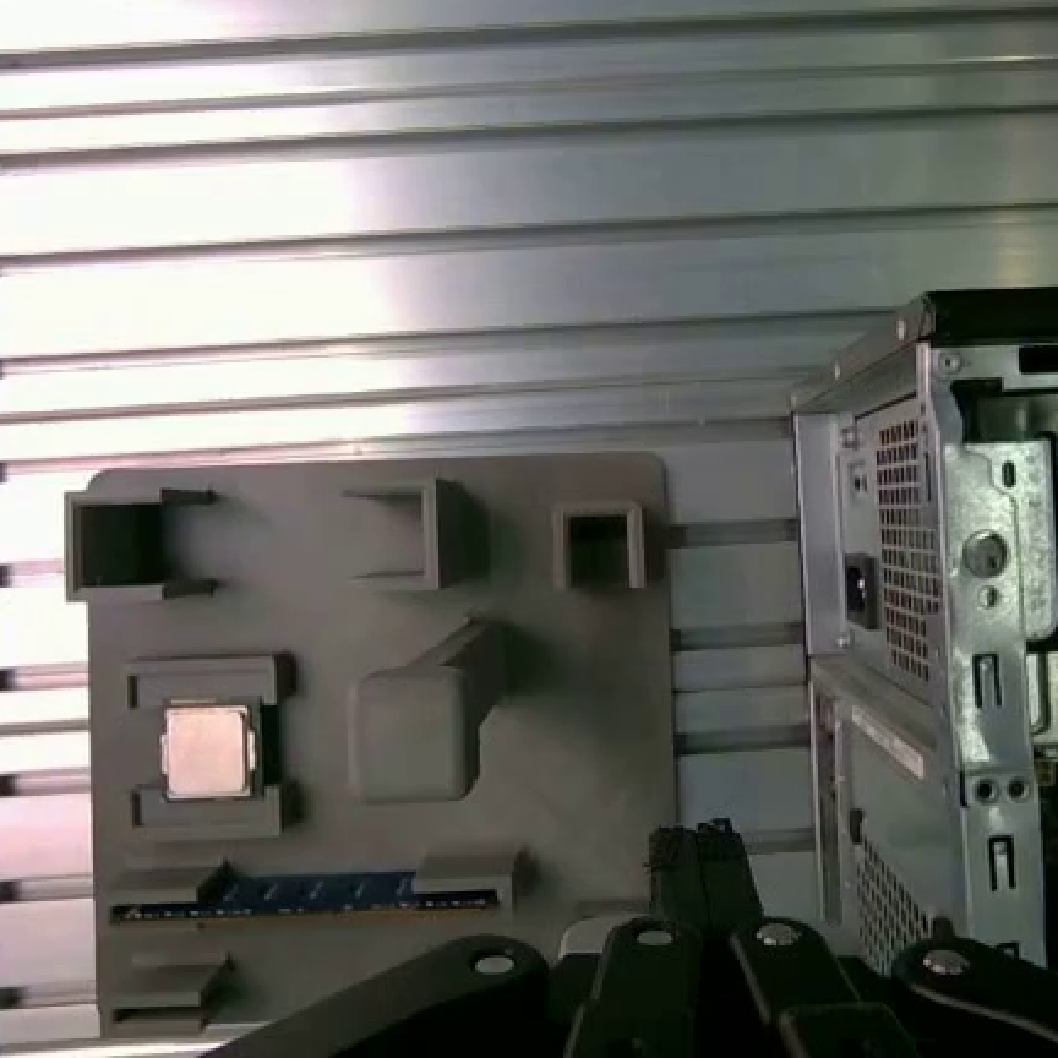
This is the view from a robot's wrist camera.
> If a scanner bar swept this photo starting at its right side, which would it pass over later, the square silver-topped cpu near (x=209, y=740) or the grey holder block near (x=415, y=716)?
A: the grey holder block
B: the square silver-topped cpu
B
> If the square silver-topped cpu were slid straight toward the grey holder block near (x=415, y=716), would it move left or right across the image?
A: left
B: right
B
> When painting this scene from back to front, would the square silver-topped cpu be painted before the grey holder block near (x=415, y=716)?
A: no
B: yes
B
